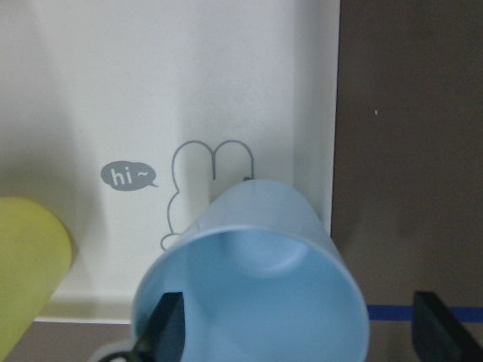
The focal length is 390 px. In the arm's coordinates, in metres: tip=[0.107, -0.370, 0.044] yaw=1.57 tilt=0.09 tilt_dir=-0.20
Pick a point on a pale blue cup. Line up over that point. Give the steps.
Pale blue cup: pixel (253, 286)
Spot straight below the gripper: (298, 253)
Offset right in the picture ≈ -0.023 m
Offset up in the picture ≈ -0.012 m
Picture right, in the arm's axes = (cos(yaw), sin(yaw)) = (cos(1.57), sin(1.57)) = (0.001, 1.000)
Picture up, in the arm's axes = (-sin(yaw), cos(yaw)) = (-1.000, 0.001)
Move = offset right · picture right + offset up · picture up = -0.023 · (0.001, 1.000) + (-0.012) · (-1.000, 0.001) = (0.012, -0.023) m
Target = tip + move = (0.107, -0.370) + (0.012, -0.023) = (0.119, -0.393) m
Length of the move = √(0.012² + (-0.023)²) = 0.026 m
Lined up before the move (within 0.02 m)? 0.026 ≥ 0.02, so no
